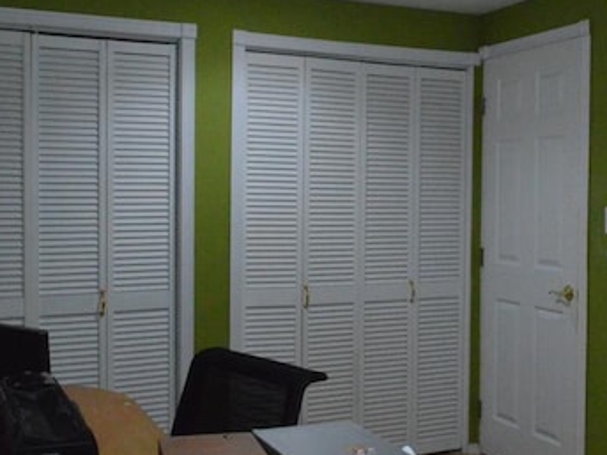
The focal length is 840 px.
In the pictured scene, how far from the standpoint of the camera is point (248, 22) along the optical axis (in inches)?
169

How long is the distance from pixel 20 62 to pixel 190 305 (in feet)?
4.48

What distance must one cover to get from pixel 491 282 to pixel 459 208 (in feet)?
1.52

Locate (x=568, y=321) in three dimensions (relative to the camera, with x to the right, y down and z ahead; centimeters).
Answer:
(131, 47, 408)

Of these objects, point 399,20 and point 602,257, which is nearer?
point 602,257

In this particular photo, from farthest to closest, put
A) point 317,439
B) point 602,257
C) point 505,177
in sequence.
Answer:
1. point 505,177
2. point 602,257
3. point 317,439

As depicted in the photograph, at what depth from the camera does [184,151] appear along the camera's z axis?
13.6 ft

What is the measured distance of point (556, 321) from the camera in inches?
164

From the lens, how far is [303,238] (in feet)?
14.6

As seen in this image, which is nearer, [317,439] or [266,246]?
[317,439]

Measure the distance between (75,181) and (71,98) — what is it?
0.39 m

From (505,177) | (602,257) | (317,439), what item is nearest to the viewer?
(317,439)

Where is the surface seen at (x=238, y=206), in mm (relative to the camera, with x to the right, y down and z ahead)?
(-325, -107, 4276)

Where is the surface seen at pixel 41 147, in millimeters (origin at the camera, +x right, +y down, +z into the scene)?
(-1186, -364, 3952)

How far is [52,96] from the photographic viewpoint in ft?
13.0

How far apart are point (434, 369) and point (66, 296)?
2.04 meters

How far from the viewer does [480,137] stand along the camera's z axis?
4772mm

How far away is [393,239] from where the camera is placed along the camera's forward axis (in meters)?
4.65

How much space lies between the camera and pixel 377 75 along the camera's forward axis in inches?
180

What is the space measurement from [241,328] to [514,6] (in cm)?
226

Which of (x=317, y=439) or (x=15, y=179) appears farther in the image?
(x=15, y=179)

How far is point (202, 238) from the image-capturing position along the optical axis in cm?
423

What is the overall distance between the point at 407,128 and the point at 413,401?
1530mm
